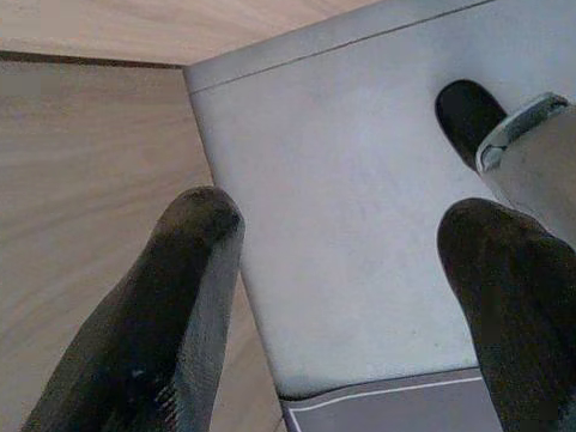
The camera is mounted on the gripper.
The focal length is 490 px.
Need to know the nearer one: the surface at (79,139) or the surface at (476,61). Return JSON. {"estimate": "surface at (79,139)"}
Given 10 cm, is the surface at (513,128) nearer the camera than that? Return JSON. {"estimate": false}
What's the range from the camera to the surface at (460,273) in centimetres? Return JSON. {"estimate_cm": 9.5}
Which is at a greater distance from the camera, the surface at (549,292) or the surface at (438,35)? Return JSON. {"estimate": "surface at (438,35)"}
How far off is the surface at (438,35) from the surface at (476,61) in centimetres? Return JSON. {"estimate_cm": 5.5}
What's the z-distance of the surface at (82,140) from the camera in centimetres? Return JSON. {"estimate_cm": 45.3}
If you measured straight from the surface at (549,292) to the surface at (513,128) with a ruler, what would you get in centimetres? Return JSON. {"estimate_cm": 22.5}
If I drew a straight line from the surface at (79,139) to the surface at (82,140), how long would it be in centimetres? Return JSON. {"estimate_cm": 0.2}
